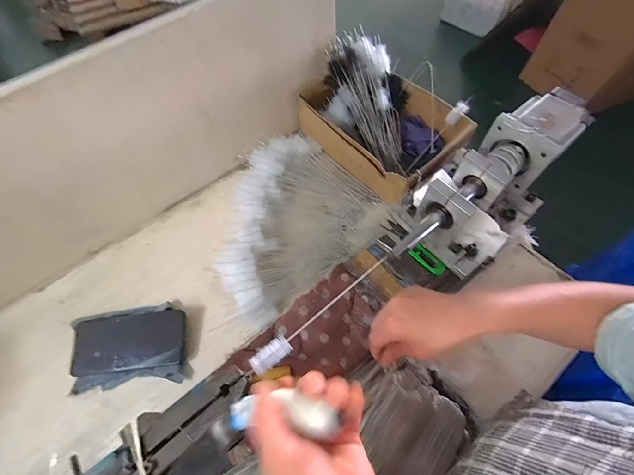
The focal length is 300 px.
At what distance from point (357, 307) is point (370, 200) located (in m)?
0.229

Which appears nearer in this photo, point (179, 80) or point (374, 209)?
point (179, 80)

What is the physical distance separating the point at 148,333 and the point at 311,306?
0.820ft

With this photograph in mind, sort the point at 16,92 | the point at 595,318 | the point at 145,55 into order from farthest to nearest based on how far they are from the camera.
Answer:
1. the point at 145,55
2. the point at 16,92
3. the point at 595,318

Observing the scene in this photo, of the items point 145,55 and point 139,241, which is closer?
point 145,55

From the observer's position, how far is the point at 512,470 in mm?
228

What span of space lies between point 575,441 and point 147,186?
2.056 feet

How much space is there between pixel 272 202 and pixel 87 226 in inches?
12.00

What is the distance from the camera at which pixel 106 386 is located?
0.434 metres

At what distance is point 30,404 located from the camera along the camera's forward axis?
42.5 cm

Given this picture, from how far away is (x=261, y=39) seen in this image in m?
0.505

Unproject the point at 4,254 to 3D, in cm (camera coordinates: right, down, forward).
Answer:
(-46.1, 2.6, 44.9)

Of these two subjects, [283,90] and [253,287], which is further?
[283,90]

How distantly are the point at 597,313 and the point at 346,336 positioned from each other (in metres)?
0.260

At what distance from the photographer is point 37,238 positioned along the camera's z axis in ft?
1.508

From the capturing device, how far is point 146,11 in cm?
212.8

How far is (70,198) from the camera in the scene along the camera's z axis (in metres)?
0.463

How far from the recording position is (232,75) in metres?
0.505

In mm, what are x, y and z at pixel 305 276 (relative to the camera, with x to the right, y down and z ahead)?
(-19, 61, 483)

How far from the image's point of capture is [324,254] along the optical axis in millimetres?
515

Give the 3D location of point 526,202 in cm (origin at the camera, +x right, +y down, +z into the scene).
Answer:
(30.5, -5.1, 44.3)

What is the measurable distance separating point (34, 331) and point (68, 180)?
0.242m

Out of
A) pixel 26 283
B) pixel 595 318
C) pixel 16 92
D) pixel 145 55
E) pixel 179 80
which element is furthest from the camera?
pixel 26 283
